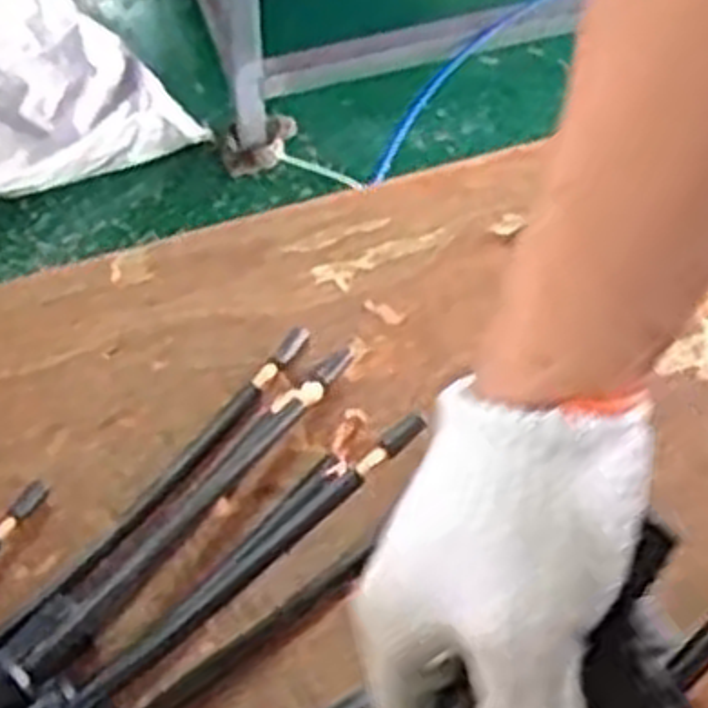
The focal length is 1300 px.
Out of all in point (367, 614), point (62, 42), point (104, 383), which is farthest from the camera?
point (62, 42)

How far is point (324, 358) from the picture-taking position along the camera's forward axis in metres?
0.688

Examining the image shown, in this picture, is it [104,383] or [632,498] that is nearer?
[632,498]

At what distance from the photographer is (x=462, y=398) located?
1.391 ft

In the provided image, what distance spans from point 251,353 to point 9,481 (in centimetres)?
14.2

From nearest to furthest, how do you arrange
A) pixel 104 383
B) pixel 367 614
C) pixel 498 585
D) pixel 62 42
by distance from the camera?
pixel 498 585 < pixel 367 614 < pixel 104 383 < pixel 62 42

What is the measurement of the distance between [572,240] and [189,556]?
286 mm

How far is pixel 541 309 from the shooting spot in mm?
403

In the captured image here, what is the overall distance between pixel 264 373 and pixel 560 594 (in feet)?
0.987

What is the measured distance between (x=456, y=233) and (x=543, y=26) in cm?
116.3

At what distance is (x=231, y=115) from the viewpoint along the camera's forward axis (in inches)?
72.84

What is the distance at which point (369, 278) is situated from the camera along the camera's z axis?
28.53 inches

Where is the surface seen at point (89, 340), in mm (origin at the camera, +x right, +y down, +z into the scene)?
(-142, -7, 693)

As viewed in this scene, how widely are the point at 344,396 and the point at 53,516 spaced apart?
15.6cm

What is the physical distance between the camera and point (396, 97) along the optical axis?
2049 millimetres

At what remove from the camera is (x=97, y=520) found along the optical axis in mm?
621

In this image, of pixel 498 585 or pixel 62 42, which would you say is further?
pixel 62 42

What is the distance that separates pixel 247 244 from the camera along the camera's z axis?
74.3 cm

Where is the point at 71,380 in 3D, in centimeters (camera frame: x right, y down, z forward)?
(-14.9, 1.4, 67.9)

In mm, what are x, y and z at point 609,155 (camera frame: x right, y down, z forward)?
(78, -61, 404)

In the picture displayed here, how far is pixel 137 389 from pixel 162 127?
1223mm

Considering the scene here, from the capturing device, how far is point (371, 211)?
0.760 m
